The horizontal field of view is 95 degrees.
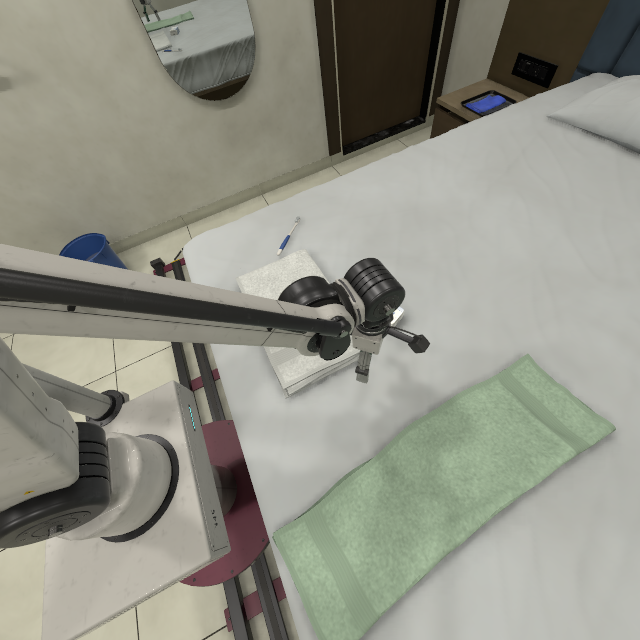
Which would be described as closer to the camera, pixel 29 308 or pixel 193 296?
pixel 29 308

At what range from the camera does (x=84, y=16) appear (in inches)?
48.96

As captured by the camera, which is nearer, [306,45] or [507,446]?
[507,446]

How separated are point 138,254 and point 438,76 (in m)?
2.499

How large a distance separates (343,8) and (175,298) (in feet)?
7.530

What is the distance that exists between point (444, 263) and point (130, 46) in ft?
5.751

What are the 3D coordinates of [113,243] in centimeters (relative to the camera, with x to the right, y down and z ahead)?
(-142.1, -52.6, 200.1)

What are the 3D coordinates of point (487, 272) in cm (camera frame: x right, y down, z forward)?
(49.0, -13.9, 85.0)

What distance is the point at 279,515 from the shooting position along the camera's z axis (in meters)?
0.604

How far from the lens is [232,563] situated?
0.866 meters

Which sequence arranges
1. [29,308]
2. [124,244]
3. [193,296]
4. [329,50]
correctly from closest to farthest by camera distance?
[29,308] < [193,296] < [329,50] < [124,244]

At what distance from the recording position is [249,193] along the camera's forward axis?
2.158m

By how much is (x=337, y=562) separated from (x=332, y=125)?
235.4cm

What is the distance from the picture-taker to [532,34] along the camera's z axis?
152.9cm

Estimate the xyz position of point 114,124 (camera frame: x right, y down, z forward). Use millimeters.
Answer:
(-1093, -1040, 1546)

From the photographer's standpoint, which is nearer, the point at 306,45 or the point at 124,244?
the point at 306,45

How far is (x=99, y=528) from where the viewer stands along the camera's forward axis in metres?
0.470

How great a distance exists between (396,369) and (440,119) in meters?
1.878

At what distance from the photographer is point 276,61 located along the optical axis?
1.645 m

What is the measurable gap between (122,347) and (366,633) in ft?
5.568

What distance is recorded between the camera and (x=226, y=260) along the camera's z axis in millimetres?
1006

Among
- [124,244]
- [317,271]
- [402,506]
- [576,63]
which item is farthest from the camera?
[124,244]

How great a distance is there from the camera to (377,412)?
68.6 centimetres
